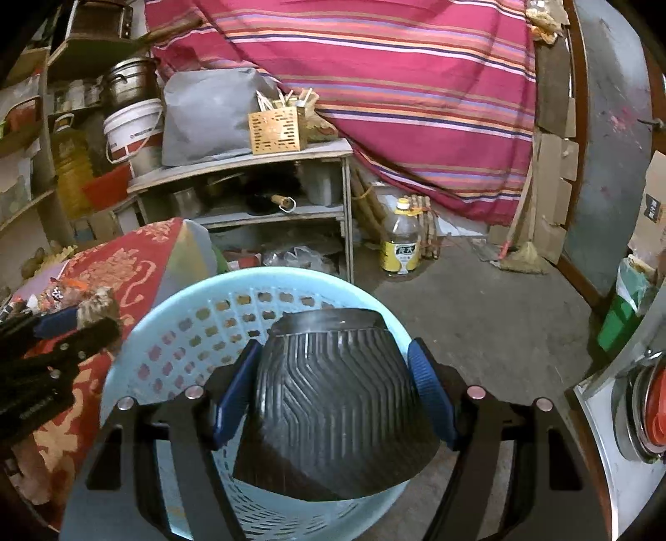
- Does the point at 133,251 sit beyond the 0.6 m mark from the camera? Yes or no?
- No
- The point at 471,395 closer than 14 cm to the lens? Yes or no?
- Yes
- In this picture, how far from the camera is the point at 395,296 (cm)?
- That's 98 cm.
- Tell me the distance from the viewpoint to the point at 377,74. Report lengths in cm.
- About 76 cm from the camera.
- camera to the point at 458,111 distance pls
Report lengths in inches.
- 33 in, roughly.
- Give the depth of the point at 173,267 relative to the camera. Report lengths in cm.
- 34 cm.
